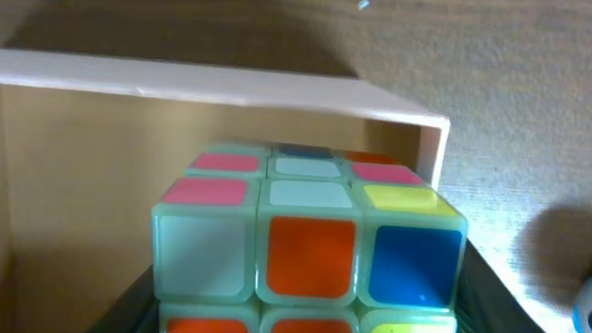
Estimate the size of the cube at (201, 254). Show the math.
Real span ≈ 2.5 cm
Edge pixels: (199, 301), (206, 177)
Span in the image = √((206 - 199)² + (301 - 177)²) = 124 px
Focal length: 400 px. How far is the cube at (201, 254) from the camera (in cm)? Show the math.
Depth = focal length · real span / span in the image = 400 · 2.5 / 124 = 8.1 cm
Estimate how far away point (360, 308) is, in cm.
7.7
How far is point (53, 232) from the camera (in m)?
0.222
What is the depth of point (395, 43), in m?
0.202
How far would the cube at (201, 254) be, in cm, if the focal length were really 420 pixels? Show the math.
Depth = focal length · real span / span in the image = 420 · 2.5 / 124 = 8.5 cm
